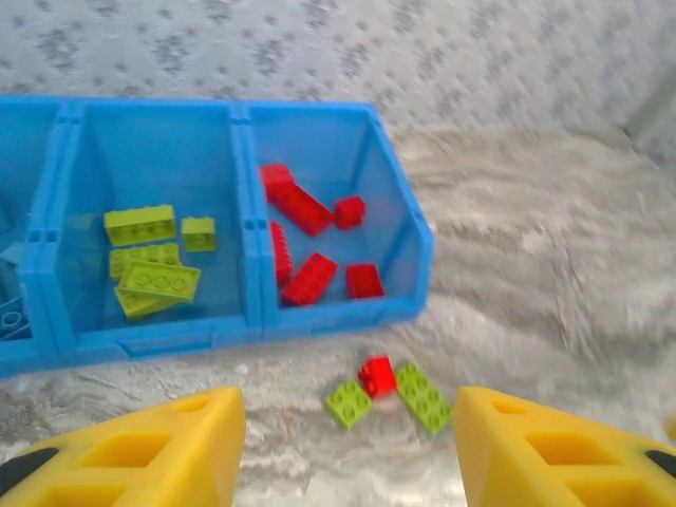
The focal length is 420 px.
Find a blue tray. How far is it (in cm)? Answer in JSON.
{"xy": [90, 157], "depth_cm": 38.8}
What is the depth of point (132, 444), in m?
0.071
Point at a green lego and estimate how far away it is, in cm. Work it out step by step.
Position in the image: (426, 401)
Edge pixels: (399, 369), (444, 425)
Span in the image = sqrt((444 - 399)^2 + (425 - 369)^2) = 72 px
Physical span ≈ 6.3 cm
Distance = focal length * physical span / span in the image = 420 * 6.3 / 72 = 36.8 cm
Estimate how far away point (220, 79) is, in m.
0.532
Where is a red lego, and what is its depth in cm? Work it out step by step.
Position in the image: (306, 287)
Edge pixels: (297, 272), (323, 293)
Span in the image = sqrt((323 - 297)^2 + (293 - 272)^2) = 33 px
Physical span ≈ 3.3 cm
Distance = focal length * physical span / span in the image = 420 * 3.3 / 33 = 42.0 cm
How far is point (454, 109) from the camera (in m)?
0.671
